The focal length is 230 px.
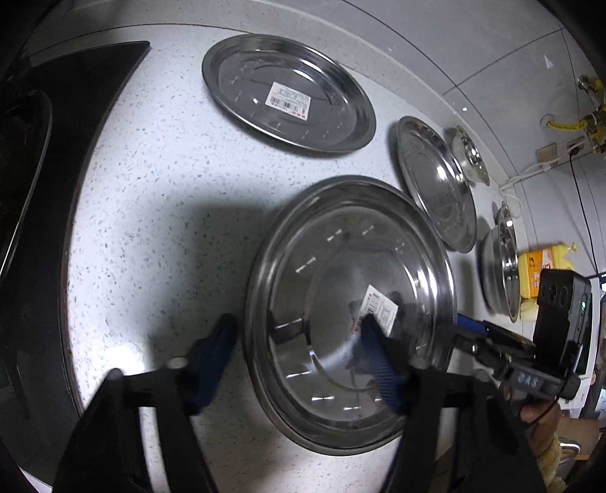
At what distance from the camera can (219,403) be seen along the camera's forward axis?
0.111m

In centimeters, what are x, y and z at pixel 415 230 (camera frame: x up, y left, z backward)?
(2.3, -10.3, -19.0)

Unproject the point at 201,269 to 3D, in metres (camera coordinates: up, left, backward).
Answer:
(-0.008, 0.056, -0.124)

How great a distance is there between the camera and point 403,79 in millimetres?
250

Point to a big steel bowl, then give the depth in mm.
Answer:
[500, 266], 244 mm

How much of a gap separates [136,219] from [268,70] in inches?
7.30

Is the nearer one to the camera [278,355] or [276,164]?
[278,355]

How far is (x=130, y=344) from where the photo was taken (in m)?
0.095

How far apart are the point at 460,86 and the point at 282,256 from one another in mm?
401

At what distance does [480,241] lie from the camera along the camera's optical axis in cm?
32.0

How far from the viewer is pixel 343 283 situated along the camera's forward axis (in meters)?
0.159

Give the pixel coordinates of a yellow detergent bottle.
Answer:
(534, 273)

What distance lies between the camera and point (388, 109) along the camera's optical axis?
0.847 feet

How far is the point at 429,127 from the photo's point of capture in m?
0.262

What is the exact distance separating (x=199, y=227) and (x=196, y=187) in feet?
0.085

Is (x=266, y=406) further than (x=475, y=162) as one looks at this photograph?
No

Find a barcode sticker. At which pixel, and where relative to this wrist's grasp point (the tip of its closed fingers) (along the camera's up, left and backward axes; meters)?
(382, 310), offset (-0.007, -0.065, -0.040)

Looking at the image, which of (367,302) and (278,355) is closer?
(278,355)

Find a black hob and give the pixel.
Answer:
(57, 159)

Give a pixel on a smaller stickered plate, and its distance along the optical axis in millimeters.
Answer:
(288,95), 179 millimeters

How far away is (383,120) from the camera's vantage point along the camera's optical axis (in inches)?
9.56
